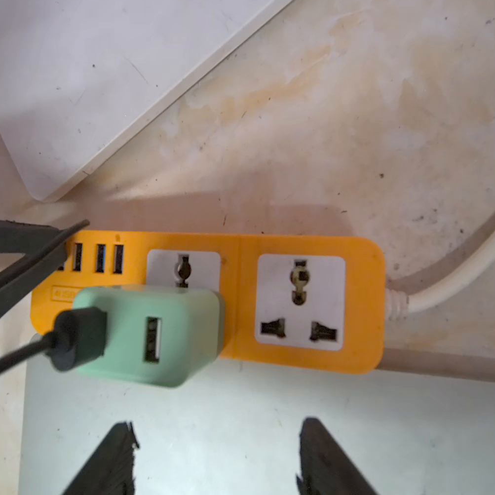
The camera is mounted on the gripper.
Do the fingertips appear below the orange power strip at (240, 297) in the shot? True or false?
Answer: True
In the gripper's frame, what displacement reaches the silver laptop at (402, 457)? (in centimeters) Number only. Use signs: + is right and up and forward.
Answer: (7.6, -3.7, 2.5)
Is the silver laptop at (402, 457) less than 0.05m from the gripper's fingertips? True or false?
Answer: False
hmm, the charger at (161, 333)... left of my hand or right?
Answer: left
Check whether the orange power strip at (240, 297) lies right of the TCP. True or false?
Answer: True
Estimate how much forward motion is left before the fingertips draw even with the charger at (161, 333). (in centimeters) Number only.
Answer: 1.7
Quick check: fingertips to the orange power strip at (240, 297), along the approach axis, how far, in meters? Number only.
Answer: 0.056
